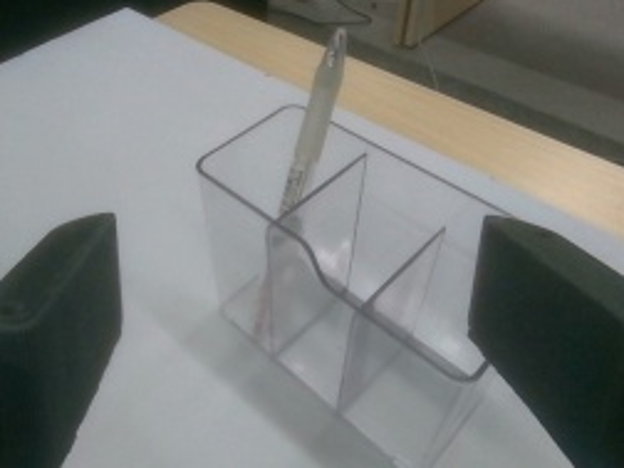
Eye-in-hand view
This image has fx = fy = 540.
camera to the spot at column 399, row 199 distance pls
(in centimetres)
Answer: Around 23.2 cm.
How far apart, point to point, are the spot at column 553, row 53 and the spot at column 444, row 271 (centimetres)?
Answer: Around 189.0 cm.
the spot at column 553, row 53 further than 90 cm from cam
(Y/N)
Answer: Y.
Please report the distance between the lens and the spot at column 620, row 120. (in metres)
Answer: Around 1.624 m.
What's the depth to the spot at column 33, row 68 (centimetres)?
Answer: Around 44.0 cm.
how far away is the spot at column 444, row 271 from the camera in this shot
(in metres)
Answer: Around 0.237 m.
